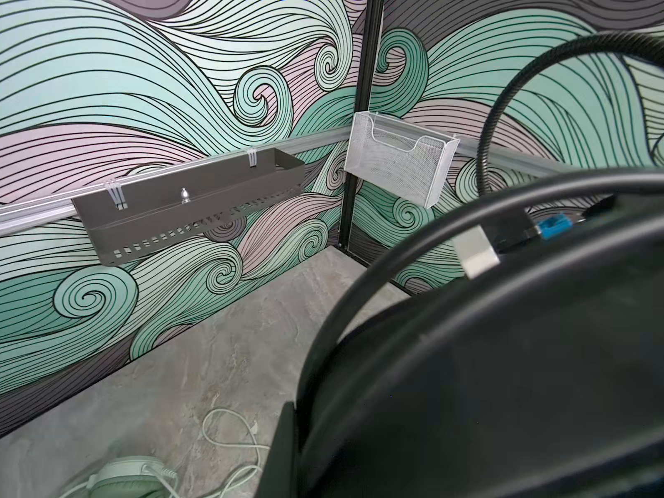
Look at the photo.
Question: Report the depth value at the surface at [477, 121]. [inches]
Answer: That's 26.8 inches.

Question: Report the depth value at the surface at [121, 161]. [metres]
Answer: Roughly 0.463 metres from the viewpoint.

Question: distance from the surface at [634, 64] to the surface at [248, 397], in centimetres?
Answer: ~88.0 centimetres

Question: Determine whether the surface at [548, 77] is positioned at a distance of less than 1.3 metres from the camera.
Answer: yep

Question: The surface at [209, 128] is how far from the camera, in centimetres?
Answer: Somewhere near 55.6 centimetres.

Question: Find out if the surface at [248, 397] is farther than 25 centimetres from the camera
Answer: yep

